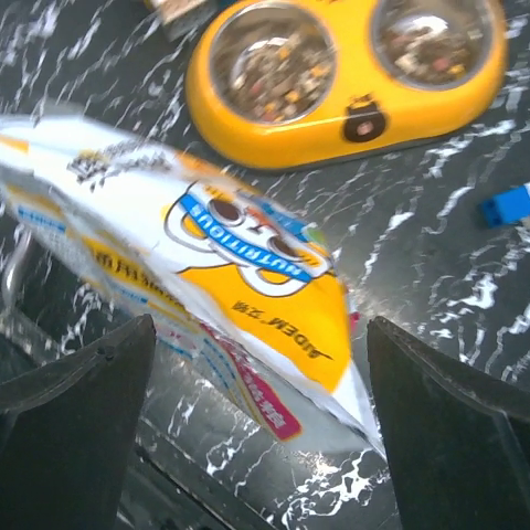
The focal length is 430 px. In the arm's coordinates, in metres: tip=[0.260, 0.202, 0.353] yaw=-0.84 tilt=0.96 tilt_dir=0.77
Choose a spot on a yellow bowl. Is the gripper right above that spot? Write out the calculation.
Yellow bowl: pixel (374, 107)
Spot straight below the gripper: (267, 320)
Gap right in the image ≈ 0.106 m
Gap up in the image ≈ 0.218 m
Image right, in the arm's axes = (cos(yaw), sin(yaw)) = (cos(-0.84), sin(-0.84)) = (0.667, -0.745)
Image up, in the arm's axes = (-sin(yaw), cos(yaw)) = (0.745, 0.667)
Move = gap right × image right + gap up × image up = 0.106 × (0.667, -0.745) + 0.218 × (0.745, 0.667) = (0.233, 0.066) m
Goal = tip + move = (0.260, 0.202) + (0.233, 0.066) = (0.493, 0.268) m
Distance to move = √(0.233² + 0.066²) = 0.242 m
Lined up (within 0.02 m)? 0.242 ≥ 0.02, so no
